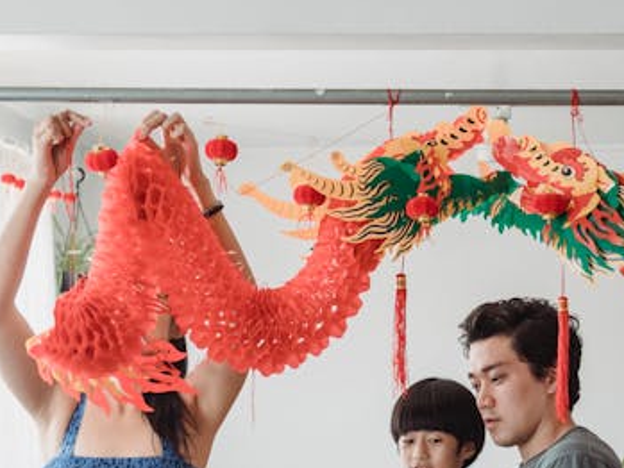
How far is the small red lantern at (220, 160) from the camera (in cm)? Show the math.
Edges: (234, 141), (217, 188)
True span ≈ 8.3 cm
Span in pixels = √((234 − 217)² + (188 − 141)²) = 50 px
Focal length ≈ 1070 px
Depth = focal length × true span ÷ span in pixels = 1070 × 8.3 ÷ 50 = 177.6 cm
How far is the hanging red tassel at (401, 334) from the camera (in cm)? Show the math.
Edges: (401, 258), (403, 392)
True span ≈ 24.3 cm
Span in pixels = √((403 − 401)² + (392 − 258)²) = 134 px
Depth = focal length × true span ÷ span in pixels = 1070 × 24.3 ÷ 134 = 194.0 cm
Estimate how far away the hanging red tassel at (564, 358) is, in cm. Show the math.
Edges: (563, 292), (562, 424)
True span ≈ 21.6 cm
Span in pixels = √((563 − 562)² + (424 − 292)²) = 132 px
Depth = focal length × true span ÷ span in pixels = 1070 × 21.6 ÷ 132 = 175.1 cm
